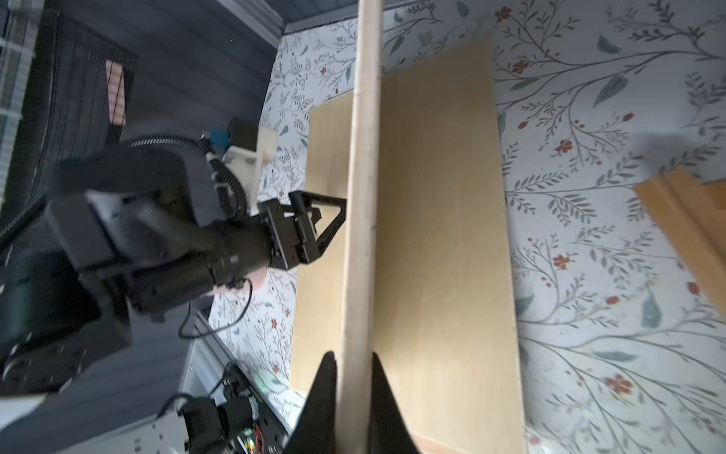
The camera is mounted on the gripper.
Q: Out of the point at 628,224 and the point at 315,89, which one is the farther away? Answer in a sentence.
A: The point at 315,89 sits farther back.
Q: From the camera, how far is the point at 84,192? Tell me briefly.
A: Around 15.2 centimetres.
Q: From the camera, how far is the point at 441,281? Tell me briefly.
A: 28.8 centimetres, roughly.
Q: depth of the point at 92,124
Tell me briefly.
A: Around 38.0 centimetres.
Q: What's the distance from my viewpoint to the point at 429,117? Answer in a sentence.
A: I'd say 32.9 centimetres.
